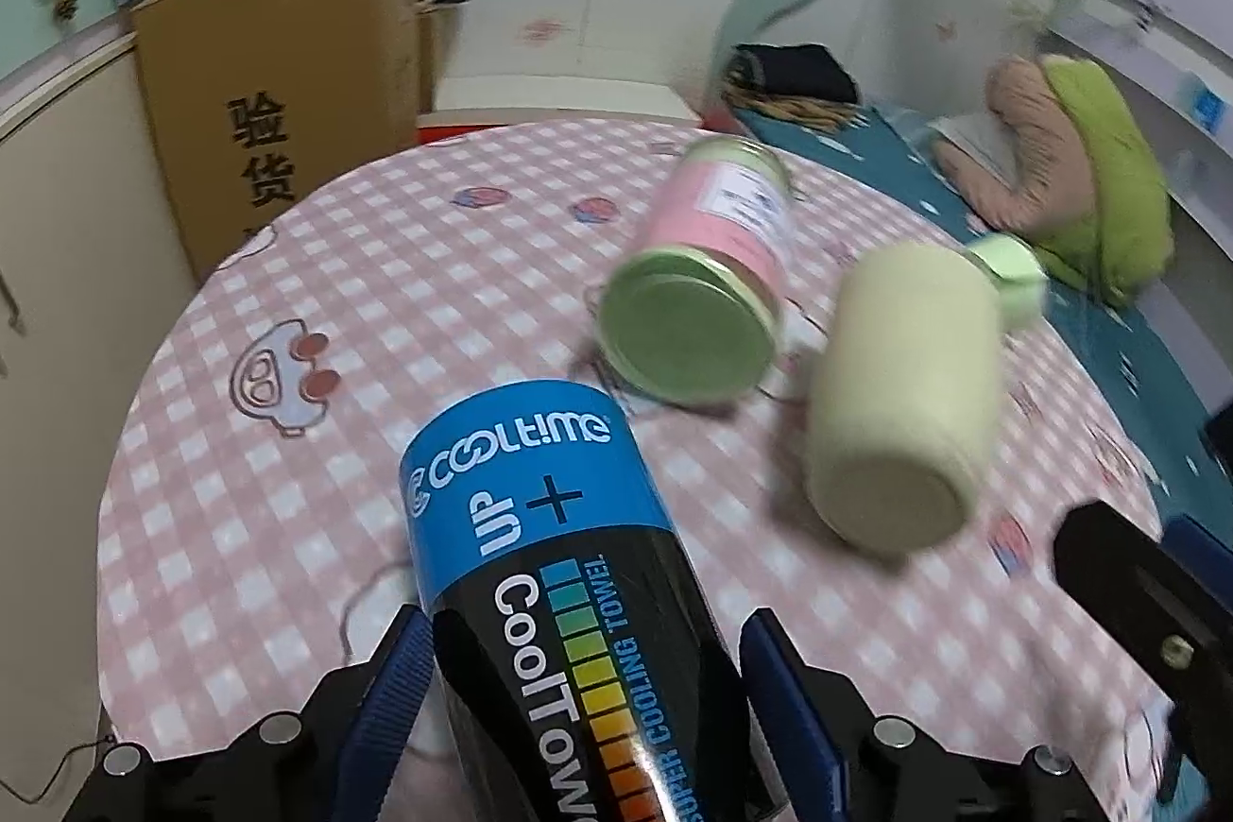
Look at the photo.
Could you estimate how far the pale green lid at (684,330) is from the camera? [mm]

198 millimeters.

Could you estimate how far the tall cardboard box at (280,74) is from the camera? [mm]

671 millimeters.

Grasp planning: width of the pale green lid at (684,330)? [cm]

6 centimeters.

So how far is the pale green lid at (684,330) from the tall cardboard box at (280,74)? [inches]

35 inches.

